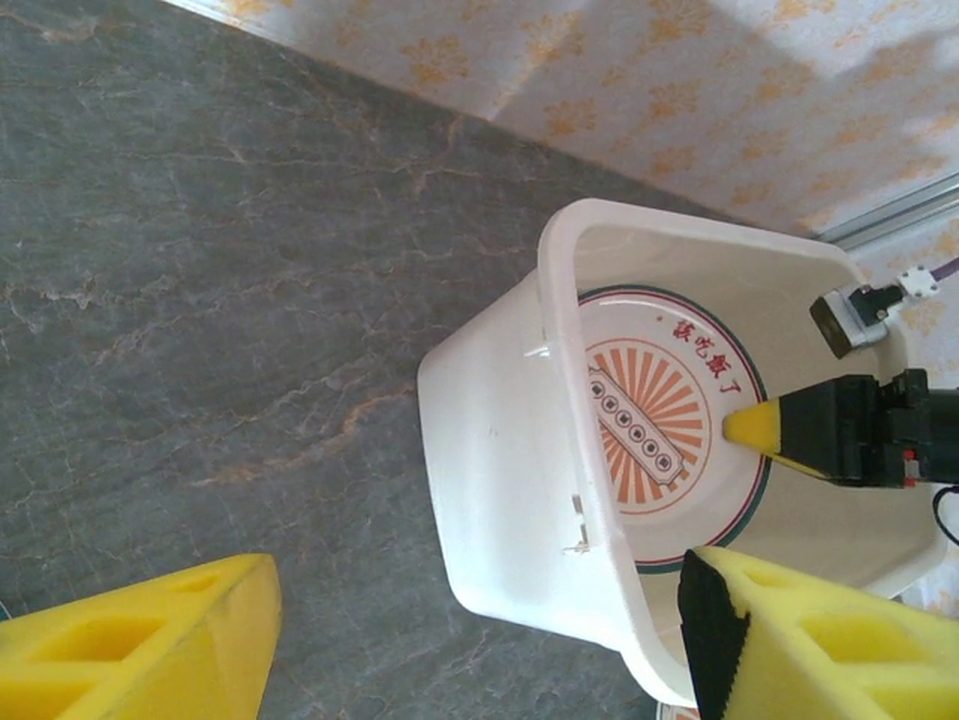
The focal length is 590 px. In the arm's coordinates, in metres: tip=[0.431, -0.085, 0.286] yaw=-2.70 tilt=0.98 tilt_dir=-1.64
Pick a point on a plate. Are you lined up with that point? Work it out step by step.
Plate: at (670, 371)
Spot straight below the gripper: (180, 584)
Error right in the image ≈ 0.271 m
Error up in the image ≈ 0.135 m
Image right, in the arm's axes = (cos(yaw), sin(yaw)) = (cos(-2.70), sin(-2.70)) = (-0.904, -0.427)
Image up, in the arm's axes = (-sin(yaw), cos(yaw)) = (0.427, -0.904)
Move = error right * image right + error up * image up = 0.271 * (-0.904, -0.427) + 0.135 * (0.427, -0.904) = (-0.187, -0.238) m
New position = tip + move = (0.431, -0.085) + (-0.187, -0.238) = (0.244, -0.323) m
Distance to move = sqrt((-0.187)^2 + (-0.238)^2) = 0.303 m
Lined up (within 0.02 m)? 0.303 >= 0.02, so no
